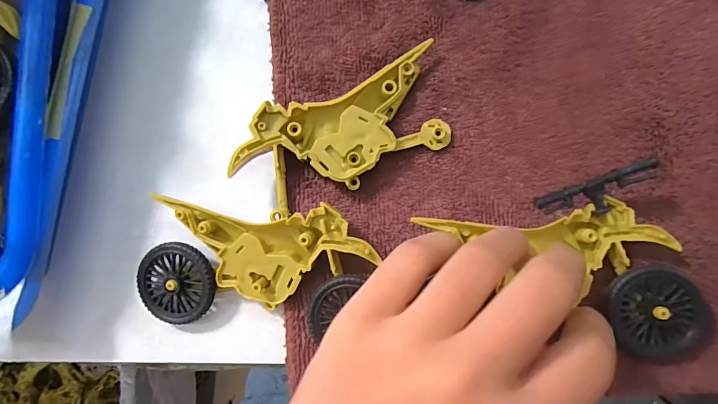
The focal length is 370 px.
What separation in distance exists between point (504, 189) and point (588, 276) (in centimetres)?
5.1

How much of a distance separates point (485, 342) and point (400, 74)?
120mm

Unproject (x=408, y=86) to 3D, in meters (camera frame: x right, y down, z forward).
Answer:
(0.023, -0.055, 0.175)

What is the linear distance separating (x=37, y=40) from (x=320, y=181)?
13.0 cm

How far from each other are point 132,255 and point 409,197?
0.463ft

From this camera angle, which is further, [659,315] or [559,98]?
[559,98]

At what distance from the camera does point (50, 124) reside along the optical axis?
0.518 feet

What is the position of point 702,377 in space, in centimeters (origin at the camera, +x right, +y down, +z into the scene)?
(14.8, 7.5, 15.9)

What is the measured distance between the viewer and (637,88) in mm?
174

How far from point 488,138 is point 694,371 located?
5.26 inches

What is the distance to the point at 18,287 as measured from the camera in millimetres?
157

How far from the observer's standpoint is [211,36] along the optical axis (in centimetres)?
19.4

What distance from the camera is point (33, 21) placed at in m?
0.152

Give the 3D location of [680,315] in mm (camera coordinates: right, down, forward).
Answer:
(134, 47, 155)

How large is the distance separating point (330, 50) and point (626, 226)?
15.6 centimetres

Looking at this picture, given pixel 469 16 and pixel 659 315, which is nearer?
pixel 659 315

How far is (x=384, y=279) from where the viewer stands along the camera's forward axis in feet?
0.413

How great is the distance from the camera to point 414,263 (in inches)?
4.97

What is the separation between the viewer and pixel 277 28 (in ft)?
0.612

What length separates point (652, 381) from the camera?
161 millimetres
